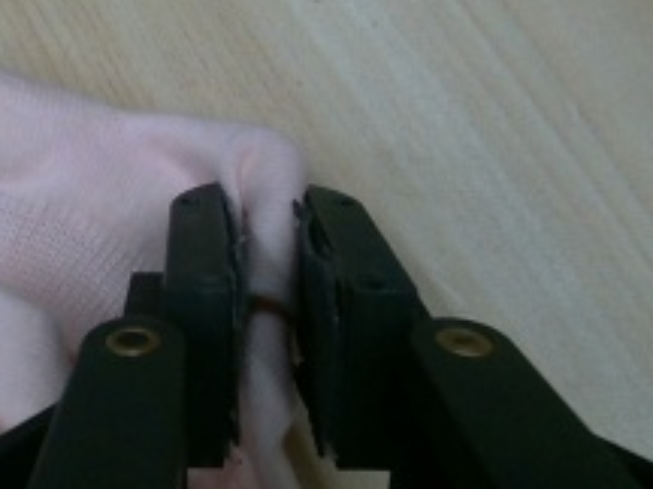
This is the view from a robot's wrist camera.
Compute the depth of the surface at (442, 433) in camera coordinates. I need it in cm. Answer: 6.5
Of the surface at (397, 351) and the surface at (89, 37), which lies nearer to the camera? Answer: surface at (397, 351)
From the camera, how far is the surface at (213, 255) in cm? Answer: 8.0
